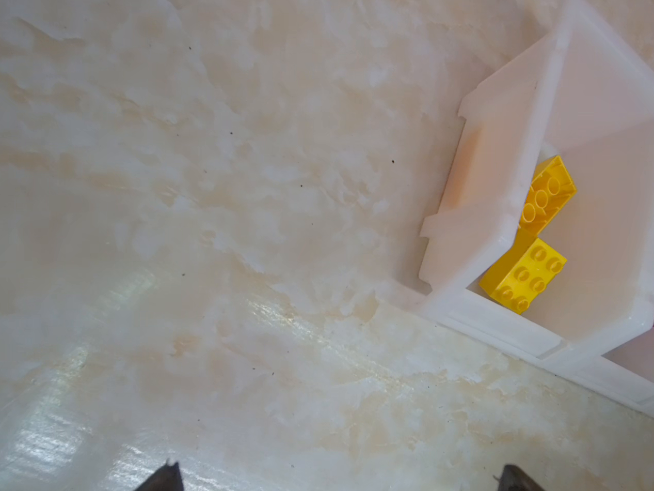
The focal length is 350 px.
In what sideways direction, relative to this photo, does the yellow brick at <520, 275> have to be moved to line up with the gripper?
Left.

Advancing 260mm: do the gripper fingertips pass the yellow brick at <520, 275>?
Yes.

